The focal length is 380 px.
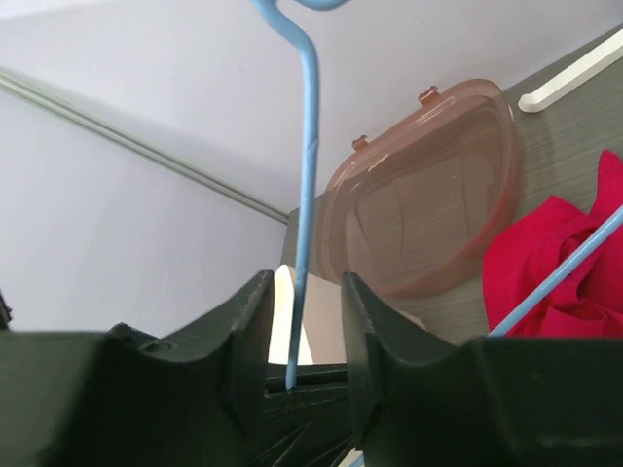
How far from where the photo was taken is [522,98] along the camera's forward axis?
624mm

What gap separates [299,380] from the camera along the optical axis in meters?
0.157

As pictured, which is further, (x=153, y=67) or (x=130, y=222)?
(x=130, y=222)

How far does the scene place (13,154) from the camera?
0.807 m

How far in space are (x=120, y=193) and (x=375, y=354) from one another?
0.996 meters

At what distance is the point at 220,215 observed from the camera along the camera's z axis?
1.090 meters

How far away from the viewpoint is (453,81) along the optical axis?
2.310ft

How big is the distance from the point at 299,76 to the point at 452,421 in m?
0.776

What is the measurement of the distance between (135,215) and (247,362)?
961 millimetres

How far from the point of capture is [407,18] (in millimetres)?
612

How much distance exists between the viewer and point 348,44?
0.666m

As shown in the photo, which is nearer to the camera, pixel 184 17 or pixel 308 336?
pixel 308 336

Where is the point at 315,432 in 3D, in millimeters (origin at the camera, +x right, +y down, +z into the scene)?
(1, 81, 154)

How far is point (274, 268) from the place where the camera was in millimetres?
1152

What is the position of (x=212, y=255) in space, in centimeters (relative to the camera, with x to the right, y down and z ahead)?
(-27.3, 6.1, 103.9)

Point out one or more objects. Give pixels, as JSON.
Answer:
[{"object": "thin light-blue wire hanger", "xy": [311, 156]}]

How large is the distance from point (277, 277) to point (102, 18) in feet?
1.917
